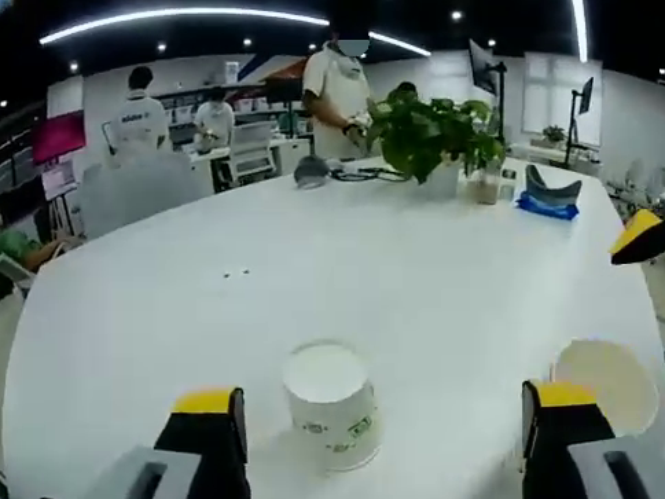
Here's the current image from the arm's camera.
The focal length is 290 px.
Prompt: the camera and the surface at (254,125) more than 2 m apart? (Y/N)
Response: Y

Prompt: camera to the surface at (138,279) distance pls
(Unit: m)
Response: 0.46 m.

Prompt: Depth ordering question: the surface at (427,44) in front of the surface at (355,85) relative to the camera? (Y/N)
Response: N

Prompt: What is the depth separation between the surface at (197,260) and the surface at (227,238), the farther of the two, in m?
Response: Something like 0.08 m.

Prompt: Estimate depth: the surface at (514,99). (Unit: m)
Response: Close to 4.10 m.

